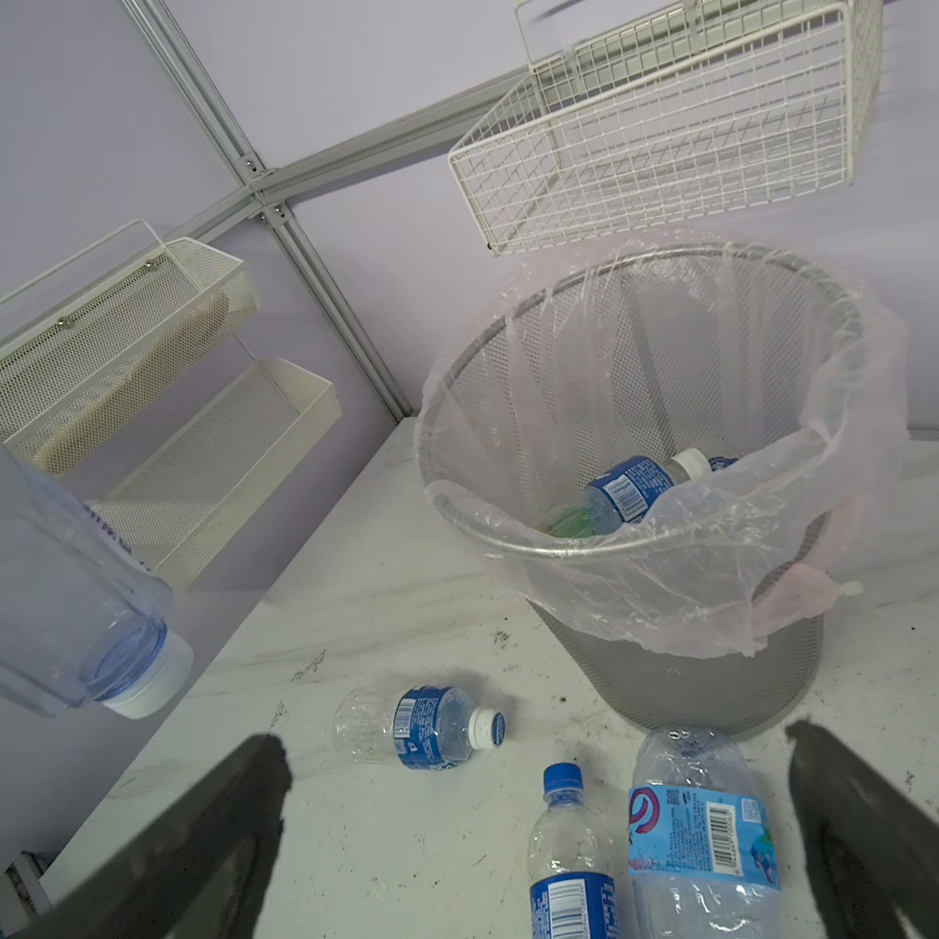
Can you tell me if the blue-capped bottle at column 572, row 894 is right or left of the barcode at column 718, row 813 in this shot?
left
If the gripper were moved 10 cm forward, would its fingertips pass beyond the barcode? Yes or no?
no
